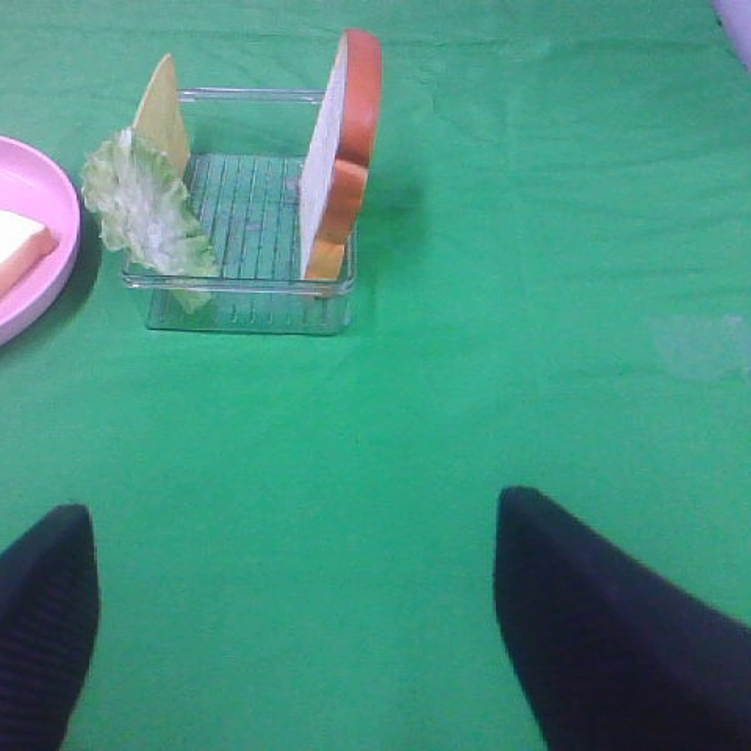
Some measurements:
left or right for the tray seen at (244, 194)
left

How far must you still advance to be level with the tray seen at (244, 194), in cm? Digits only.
44.7

